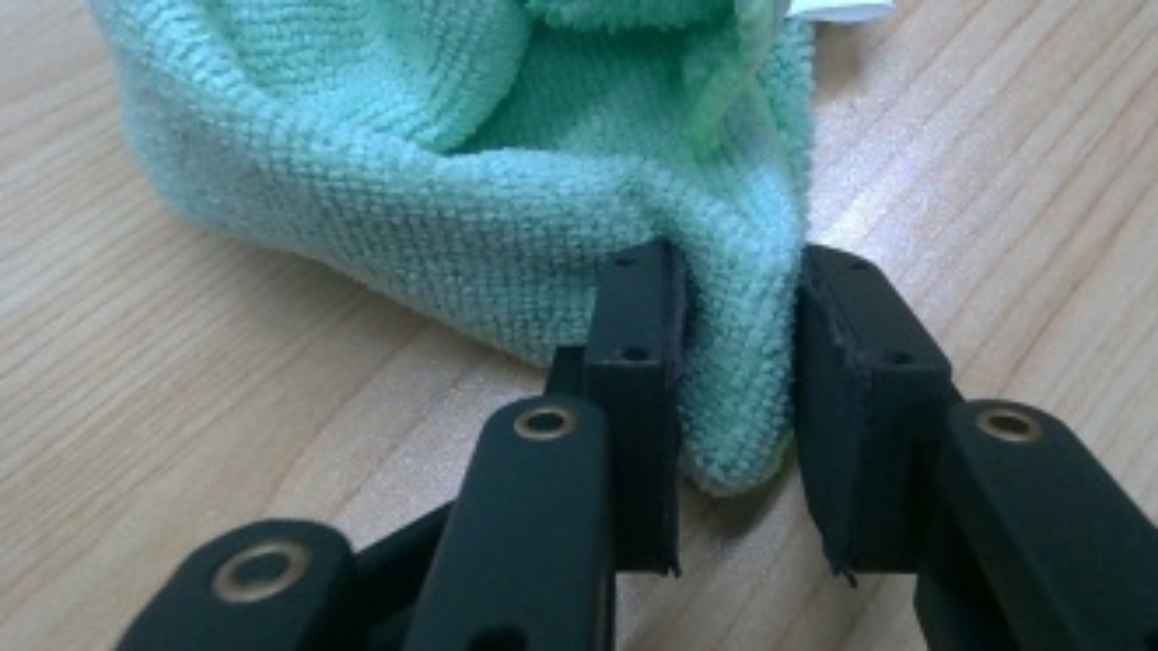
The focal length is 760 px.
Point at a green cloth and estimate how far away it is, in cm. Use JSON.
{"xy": [460, 92], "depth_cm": 10.8}
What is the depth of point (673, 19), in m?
0.106
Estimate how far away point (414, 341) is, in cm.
11.6
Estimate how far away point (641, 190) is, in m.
0.099
